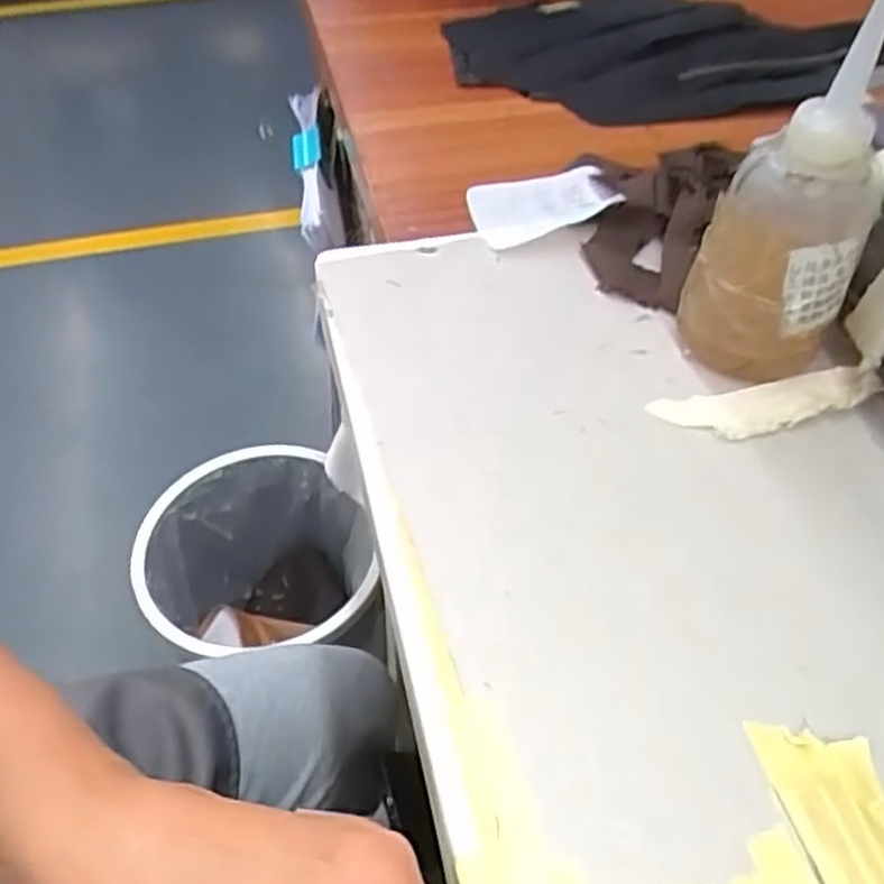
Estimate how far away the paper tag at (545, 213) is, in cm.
49.0
